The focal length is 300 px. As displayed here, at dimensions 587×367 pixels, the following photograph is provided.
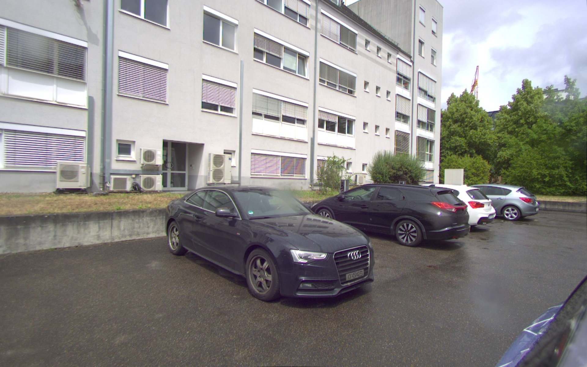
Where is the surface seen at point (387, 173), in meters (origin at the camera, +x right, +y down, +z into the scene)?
(5.70, -0.37, 17.58)

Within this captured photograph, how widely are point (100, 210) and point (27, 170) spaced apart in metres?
5.58

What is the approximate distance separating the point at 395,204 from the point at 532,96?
137ft

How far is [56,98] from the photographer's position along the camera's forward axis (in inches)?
409

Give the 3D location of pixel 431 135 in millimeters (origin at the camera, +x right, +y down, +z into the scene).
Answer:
(14857, -4541, 31797)

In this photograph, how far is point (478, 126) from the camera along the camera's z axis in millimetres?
38885

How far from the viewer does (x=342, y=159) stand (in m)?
17.7

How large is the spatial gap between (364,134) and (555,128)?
1383 centimetres

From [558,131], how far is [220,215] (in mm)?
28329

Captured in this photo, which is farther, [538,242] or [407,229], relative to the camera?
[538,242]

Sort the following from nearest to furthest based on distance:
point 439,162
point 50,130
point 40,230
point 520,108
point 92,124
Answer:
point 40,230 < point 50,130 < point 92,124 < point 439,162 < point 520,108

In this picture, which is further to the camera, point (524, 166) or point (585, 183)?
point (524, 166)

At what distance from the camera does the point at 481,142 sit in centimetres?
3853

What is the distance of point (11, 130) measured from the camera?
9535 mm

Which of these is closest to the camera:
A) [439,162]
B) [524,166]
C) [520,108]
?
[524,166]

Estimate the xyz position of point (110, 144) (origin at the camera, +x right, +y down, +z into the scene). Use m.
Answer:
(-6.73, -1.27, 11.40)

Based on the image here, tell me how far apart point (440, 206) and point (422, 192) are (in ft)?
1.78

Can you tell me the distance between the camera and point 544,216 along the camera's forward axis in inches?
549

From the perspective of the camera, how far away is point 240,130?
1530 centimetres

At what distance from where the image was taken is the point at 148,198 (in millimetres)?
9515

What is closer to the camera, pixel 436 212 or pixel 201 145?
pixel 436 212

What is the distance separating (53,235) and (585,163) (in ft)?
102

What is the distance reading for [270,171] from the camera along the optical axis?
55.3 feet
